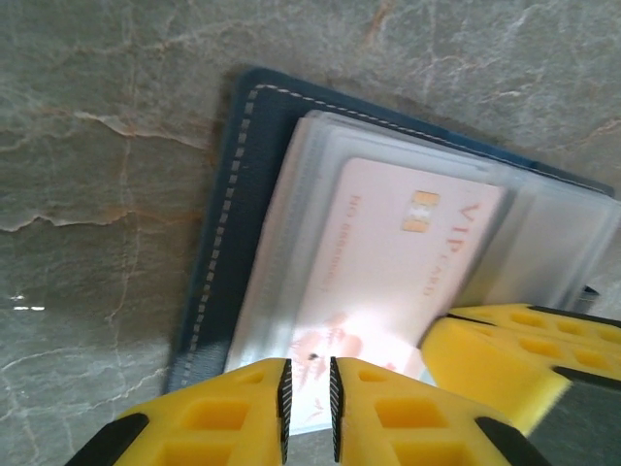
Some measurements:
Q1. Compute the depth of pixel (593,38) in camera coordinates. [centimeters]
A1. 11.7cm

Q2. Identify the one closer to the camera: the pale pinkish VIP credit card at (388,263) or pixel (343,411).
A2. pixel (343,411)

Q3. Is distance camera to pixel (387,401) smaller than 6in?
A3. yes

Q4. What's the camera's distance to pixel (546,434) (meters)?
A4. 0.095m

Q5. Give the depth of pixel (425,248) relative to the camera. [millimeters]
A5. 109mm

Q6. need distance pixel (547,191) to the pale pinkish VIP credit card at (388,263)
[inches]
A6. 2.6in

